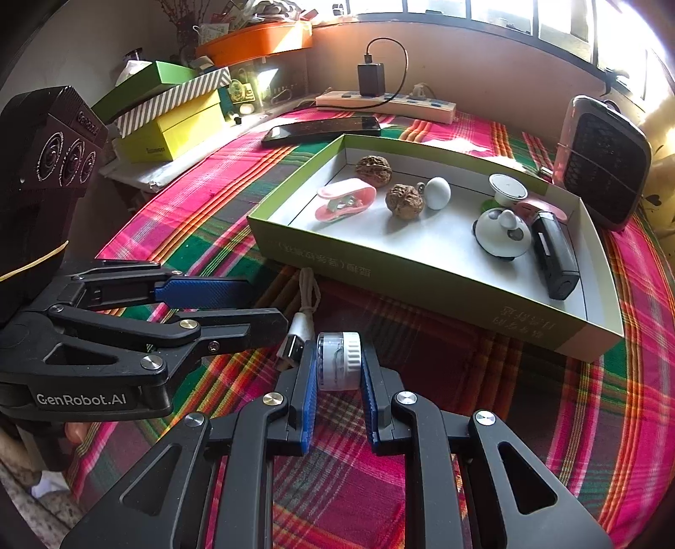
Looking at this photo, what's the depth of the surface at (447, 118), in centimeters?
Answer: 32.6
Give the depth of the surface at (303, 469) relative to the camera. Use centimeters.
Answer: 9.7
distance from camera to the surface at (473, 438), in centimeters?
Answer: 5.9
Estimate depth: the surface at (526, 240). Use centimeters.
Answer: 14.1
For this image, determine the depth of the surface at (334, 229). Use centimeters.
Answer: 18.7
Checking: how far is the surface at (532, 183) from my camera right now, in centimeters?
Answer: 16.6
